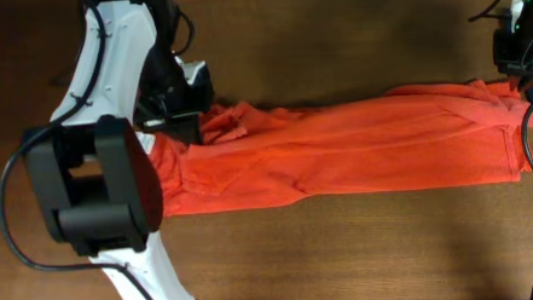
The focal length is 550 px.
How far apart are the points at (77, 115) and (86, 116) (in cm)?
0.9
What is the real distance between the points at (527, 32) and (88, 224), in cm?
58.2
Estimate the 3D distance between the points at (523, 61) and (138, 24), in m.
0.52
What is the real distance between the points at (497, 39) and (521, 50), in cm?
4.5
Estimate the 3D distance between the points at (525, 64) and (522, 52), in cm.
1.8
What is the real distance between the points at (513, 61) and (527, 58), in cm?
2.1
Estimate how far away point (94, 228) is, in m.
0.51
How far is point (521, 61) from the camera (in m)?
0.79
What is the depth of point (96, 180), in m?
0.52
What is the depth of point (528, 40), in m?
0.76
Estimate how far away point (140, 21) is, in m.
0.60
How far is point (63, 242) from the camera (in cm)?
52.1
